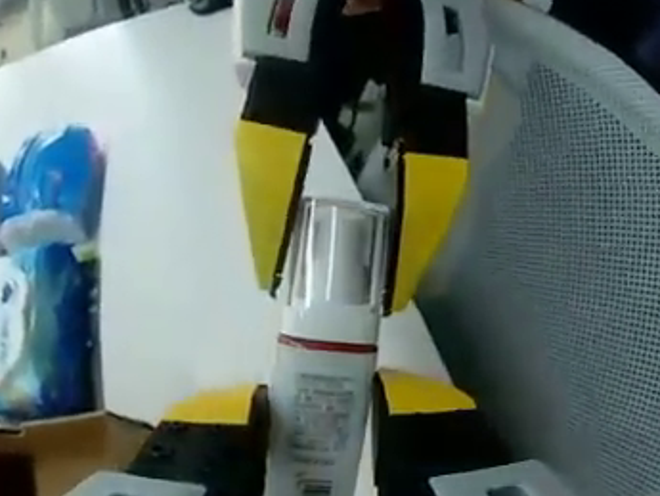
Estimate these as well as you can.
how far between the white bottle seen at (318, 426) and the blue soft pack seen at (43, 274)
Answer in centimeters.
27
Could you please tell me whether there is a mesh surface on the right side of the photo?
Yes, there is a grey mesh surface on the right side.
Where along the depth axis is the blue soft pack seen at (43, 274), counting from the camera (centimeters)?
26
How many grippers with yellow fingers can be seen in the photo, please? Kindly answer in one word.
Two
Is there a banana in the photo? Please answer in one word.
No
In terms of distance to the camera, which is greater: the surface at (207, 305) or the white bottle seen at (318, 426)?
surface at (207, 305)
